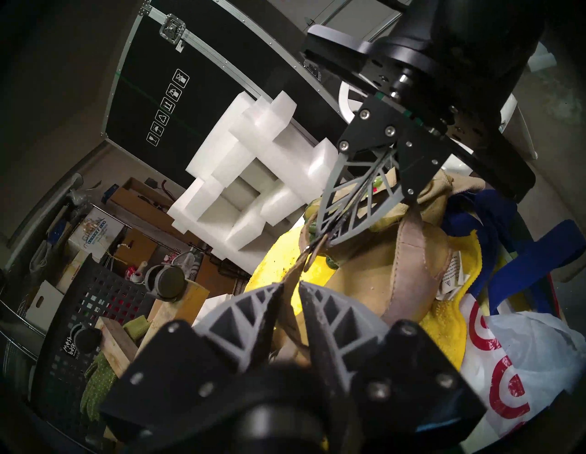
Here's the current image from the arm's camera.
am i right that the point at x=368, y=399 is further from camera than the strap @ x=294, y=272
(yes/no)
no
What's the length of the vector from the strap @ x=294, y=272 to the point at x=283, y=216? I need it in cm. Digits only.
85.7
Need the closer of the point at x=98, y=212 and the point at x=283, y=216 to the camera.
point at x=283, y=216
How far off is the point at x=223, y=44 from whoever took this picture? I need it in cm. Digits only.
80.4
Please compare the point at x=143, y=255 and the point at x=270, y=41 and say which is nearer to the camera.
point at x=270, y=41
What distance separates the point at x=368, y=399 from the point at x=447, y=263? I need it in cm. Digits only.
11.5
